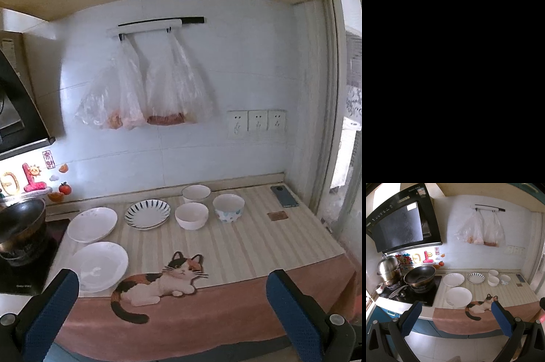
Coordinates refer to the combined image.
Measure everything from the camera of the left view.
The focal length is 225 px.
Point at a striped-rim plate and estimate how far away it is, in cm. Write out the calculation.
Pixel: (146, 214)
Endpoints: (125, 220), (170, 208)
Size in pixels = √((170 − 125)² + (220 − 208)²) = 47 px
Actual size ≈ 18.1 cm
Depth = focal length × actual size ÷ size in pixels = 225 × 18.1 ÷ 47 = 86.6 cm
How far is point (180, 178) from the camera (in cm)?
93.2
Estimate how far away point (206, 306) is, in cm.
52.3
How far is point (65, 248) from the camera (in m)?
0.75
